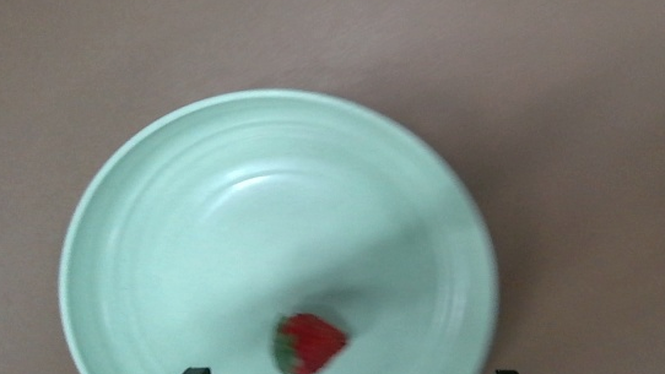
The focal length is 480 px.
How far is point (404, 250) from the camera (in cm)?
23.0
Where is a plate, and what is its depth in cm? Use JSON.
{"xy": [259, 206], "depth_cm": 22.4}
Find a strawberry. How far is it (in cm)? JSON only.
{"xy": [308, 341], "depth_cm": 22.6}
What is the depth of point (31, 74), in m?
0.213
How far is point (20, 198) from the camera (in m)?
0.223
